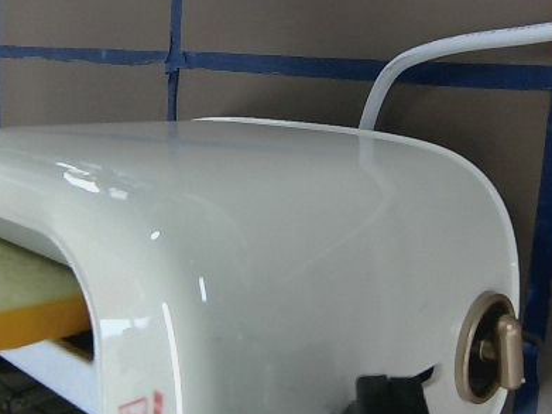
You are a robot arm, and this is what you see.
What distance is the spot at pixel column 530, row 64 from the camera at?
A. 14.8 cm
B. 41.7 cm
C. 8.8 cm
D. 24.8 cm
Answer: D
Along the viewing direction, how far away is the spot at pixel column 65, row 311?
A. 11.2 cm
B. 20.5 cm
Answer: B
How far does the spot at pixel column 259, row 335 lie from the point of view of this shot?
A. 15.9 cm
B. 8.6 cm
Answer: A
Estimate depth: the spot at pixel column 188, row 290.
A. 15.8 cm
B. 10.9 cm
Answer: A
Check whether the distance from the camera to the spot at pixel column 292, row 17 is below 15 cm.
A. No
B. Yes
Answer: A
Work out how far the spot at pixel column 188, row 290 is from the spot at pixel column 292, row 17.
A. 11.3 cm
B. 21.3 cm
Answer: B
